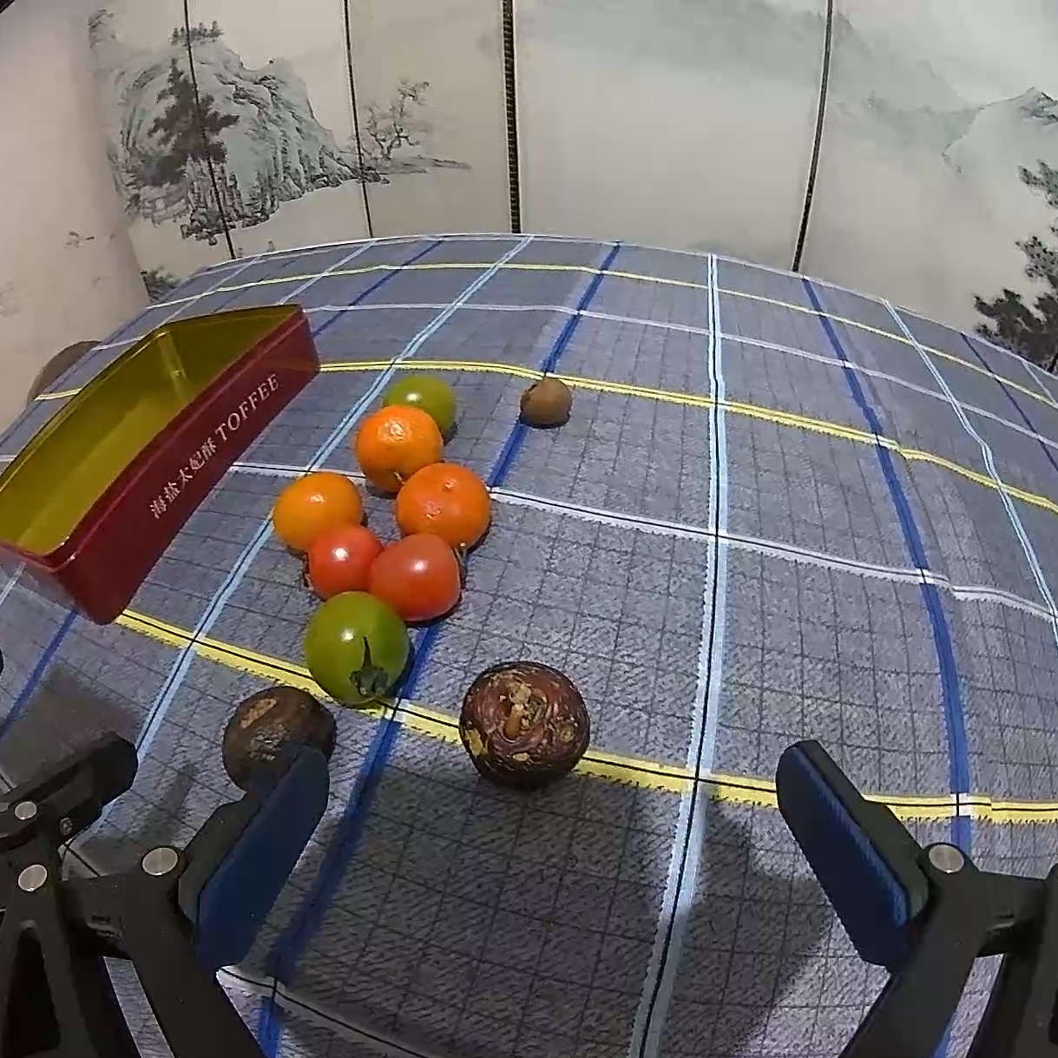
With the small brown kiwi-like fruit at (x=273, y=719) as the reference, the mottled brown round fruit at (x=523, y=719) lies to the right in the picture.
The photo shows the mottled brown round fruit at (x=523, y=719), relative to the green tomato at (x=355, y=636), on the right.
